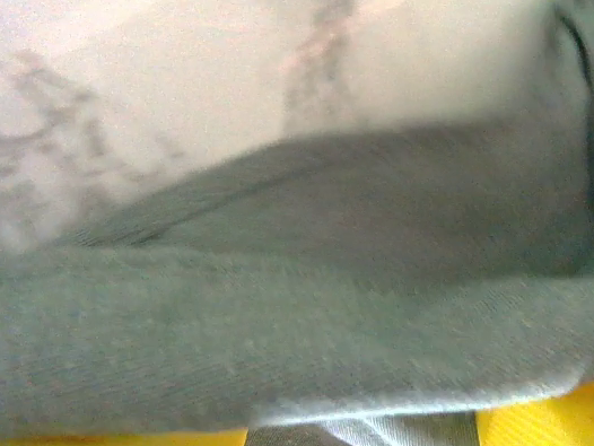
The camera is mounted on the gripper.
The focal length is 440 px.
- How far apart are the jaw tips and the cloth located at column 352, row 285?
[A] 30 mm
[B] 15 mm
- B
